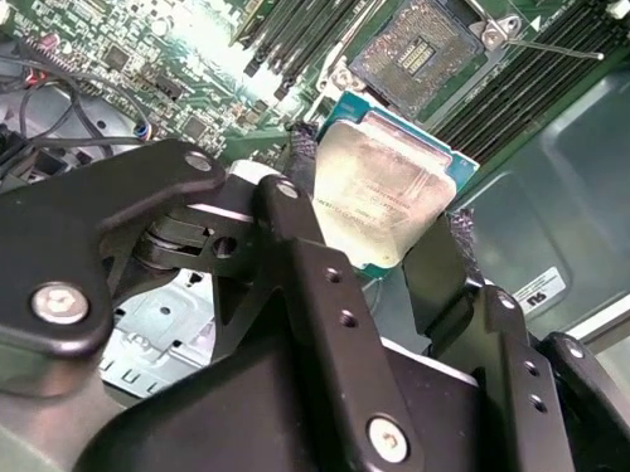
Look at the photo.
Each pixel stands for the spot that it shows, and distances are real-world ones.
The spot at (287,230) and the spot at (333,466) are 0.048 metres apart.
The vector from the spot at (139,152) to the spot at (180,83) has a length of 0.220 metres.
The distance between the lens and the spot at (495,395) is 0.085 metres.
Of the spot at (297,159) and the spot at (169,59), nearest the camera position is the spot at (297,159).
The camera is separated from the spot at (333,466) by 0.060 metres.
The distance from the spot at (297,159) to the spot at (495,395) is 0.074 metres.
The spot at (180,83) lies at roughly 0.300 metres from the camera.
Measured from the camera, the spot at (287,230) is 0.097 metres away.
